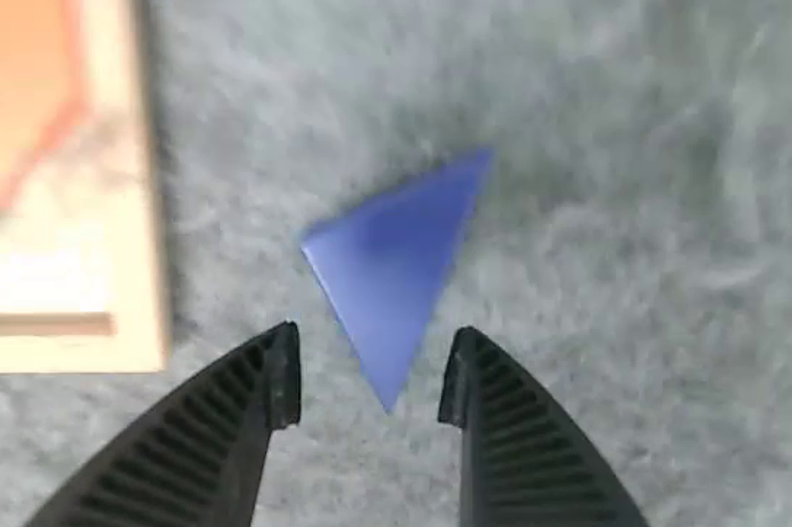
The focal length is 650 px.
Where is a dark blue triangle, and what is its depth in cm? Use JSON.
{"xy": [395, 256], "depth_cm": 15.3}
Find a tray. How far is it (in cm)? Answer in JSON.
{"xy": [139, 182], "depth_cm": 14.5}
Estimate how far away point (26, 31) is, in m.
0.14
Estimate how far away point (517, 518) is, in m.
0.08
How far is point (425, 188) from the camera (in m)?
0.15
